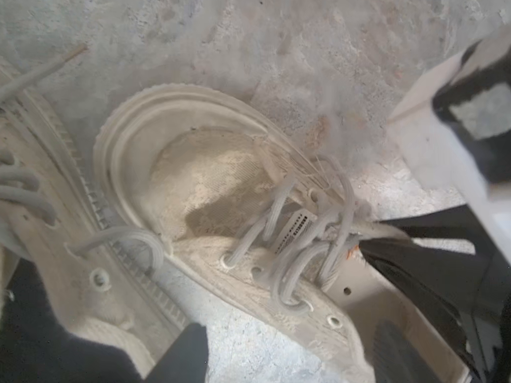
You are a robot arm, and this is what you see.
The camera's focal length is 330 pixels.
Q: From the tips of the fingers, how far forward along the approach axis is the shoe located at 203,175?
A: 9.4 cm
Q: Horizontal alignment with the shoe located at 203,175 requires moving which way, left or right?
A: left
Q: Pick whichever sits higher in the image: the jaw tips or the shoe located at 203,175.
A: the shoe located at 203,175
